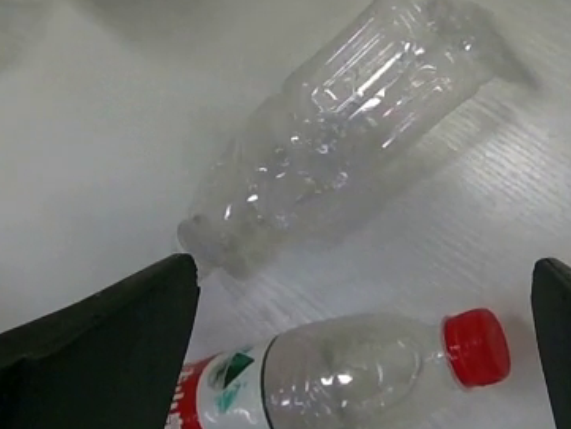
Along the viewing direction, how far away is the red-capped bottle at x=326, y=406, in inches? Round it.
11

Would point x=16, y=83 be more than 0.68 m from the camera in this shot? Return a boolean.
false

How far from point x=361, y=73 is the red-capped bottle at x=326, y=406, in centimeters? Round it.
17

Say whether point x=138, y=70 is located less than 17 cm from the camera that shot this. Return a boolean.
false

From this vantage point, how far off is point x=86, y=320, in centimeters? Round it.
11

